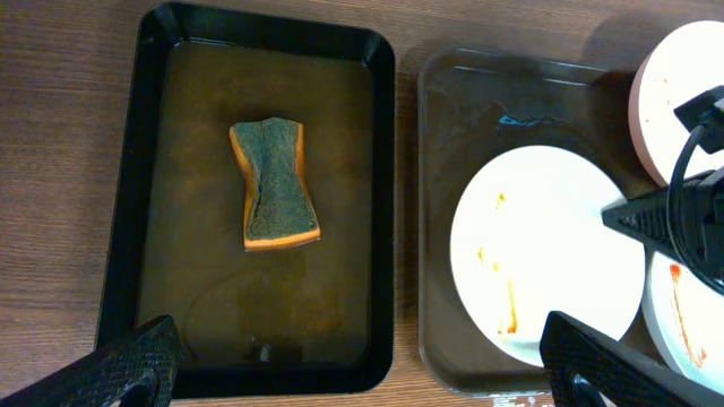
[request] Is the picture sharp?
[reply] Yes, the picture is mostly sharp and clear.
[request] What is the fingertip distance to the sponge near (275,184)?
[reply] around 0.190m
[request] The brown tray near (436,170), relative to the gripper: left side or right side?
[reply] right
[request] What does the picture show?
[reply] A top-down view of two dark trays on a wooden surface, one holding a green and orange sponge-like item and the other a white plate, with more white dishes and a black gripper at the right.
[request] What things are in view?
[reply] Two trays, a green and orange sponge-like item, white plates or dishes, black grippers, a wooden surface
